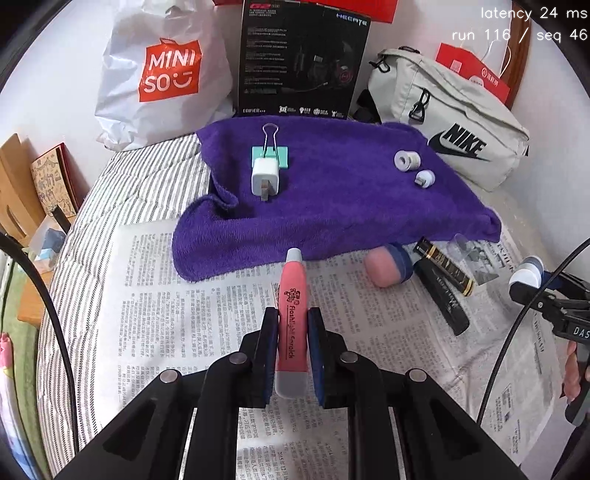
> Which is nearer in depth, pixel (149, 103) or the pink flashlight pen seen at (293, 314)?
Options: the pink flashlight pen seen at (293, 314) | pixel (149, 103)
the pink flashlight pen seen at (293, 314)
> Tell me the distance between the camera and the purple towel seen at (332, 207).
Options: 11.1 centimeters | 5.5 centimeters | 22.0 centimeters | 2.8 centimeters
22.0 centimeters
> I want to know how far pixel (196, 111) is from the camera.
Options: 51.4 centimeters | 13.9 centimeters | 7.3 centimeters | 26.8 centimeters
26.8 centimeters
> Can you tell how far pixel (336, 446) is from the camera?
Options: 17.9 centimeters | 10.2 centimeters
10.2 centimeters
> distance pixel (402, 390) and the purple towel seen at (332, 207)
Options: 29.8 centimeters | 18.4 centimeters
18.4 centimeters
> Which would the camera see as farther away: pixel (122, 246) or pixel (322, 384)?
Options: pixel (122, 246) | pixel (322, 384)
pixel (122, 246)
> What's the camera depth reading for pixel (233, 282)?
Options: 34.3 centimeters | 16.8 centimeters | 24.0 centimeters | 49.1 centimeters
16.8 centimeters
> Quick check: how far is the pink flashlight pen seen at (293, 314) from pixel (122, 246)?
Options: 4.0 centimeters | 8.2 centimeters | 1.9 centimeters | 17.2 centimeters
17.2 centimeters
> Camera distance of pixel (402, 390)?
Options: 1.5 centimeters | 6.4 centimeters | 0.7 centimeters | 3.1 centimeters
6.4 centimeters
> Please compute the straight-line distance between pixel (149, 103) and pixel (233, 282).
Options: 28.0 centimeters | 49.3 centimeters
28.0 centimeters
